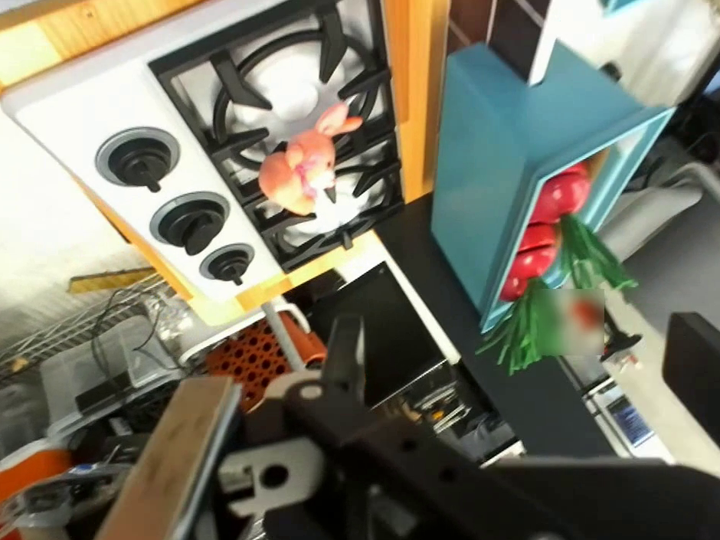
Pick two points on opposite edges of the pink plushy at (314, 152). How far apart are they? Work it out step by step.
True span ≈ 8.1 cm
Opposite edges: (275, 202), (348, 110)
Apparent span = √((348 − 275)² + (202 − 110)²) = 117 px
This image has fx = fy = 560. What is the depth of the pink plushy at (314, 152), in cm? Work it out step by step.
Distance = focal length × true span ÷ apparent span = 560 × 8.1 ÷ 117 = 38.8 cm
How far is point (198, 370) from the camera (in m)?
1.349
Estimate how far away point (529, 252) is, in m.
0.438
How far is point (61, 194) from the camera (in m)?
1.067
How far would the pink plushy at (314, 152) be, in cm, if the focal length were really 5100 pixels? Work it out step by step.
Distance = focal length × true span ÷ apparent span = 5100 × 8.1 ÷ 117 = 353.1 cm
